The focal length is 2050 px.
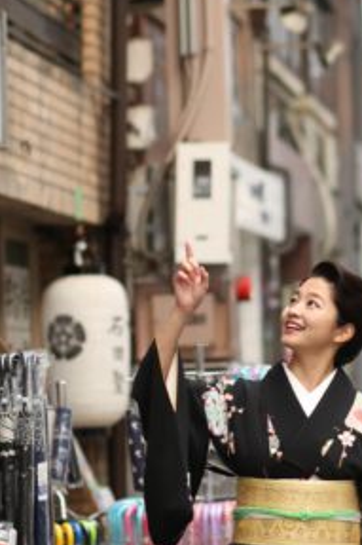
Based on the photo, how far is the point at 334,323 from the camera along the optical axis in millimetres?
6505

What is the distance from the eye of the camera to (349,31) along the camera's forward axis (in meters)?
30.1

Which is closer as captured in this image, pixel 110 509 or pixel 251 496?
pixel 251 496

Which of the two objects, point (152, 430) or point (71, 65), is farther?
point (71, 65)

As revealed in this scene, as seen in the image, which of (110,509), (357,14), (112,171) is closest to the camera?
(110,509)

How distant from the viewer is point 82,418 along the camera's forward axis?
13.2 metres

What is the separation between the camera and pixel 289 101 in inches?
963

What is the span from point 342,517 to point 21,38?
7.13 m

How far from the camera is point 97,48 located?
15.0m

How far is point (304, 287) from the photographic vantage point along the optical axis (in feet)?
21.4

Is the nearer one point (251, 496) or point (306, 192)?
point (251, 496)

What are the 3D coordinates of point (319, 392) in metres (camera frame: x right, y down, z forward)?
(0.44, 0.38, 6.47)

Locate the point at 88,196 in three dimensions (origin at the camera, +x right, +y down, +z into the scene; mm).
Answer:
(-662, -539, 14684)

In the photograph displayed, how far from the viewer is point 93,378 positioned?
13049 millimetres

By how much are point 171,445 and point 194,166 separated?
6.51 metres

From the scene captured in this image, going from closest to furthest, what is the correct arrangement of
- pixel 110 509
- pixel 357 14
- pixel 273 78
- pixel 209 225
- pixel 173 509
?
1. pixel 173 509
2. pixel 110 509
3. pixel 209 225
4. pixel 273 78
5. pixel 357 14

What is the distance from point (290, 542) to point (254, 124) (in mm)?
15631

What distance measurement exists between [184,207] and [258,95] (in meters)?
9.64

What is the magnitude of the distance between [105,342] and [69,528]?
5067 millimetres

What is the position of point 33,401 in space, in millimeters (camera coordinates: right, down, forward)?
(-514, 448, 7131)

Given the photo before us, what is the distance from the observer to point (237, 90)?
69.9 feet

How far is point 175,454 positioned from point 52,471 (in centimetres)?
155

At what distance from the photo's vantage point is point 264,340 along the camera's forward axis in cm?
2297
